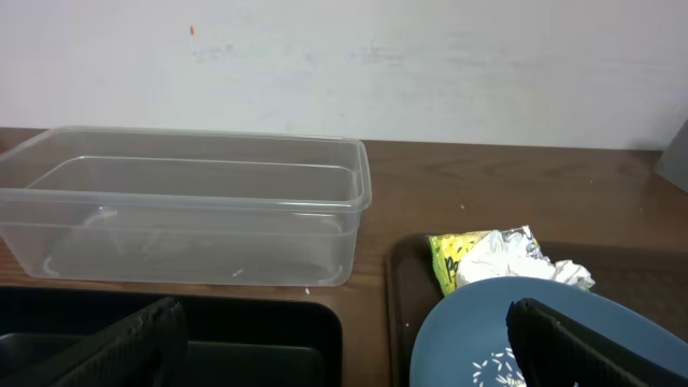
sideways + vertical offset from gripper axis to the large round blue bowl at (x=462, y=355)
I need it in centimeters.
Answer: 8.6 to the right, 14.5 down
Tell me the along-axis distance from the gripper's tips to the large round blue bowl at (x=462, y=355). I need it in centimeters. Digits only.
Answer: 10.6
